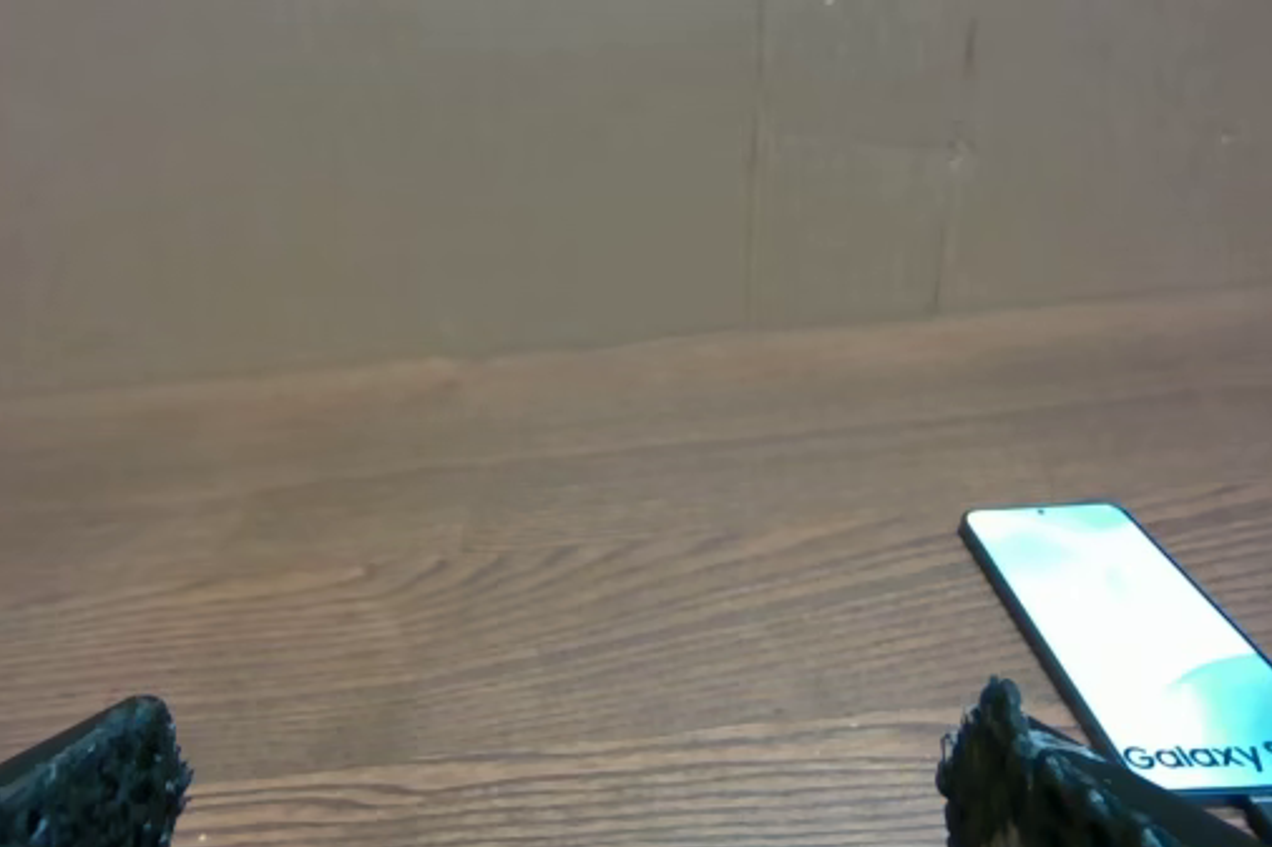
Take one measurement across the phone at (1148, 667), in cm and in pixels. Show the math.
True size ≈ 15.5 cm
Endpoints: (996, 509), (1270, 793)
Size in the image = sqrt((1270 - 996)^2 + (793 - 509)^2) = 395 px
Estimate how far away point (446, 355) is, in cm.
62.3
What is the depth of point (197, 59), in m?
0.524
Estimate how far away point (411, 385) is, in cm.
58.3
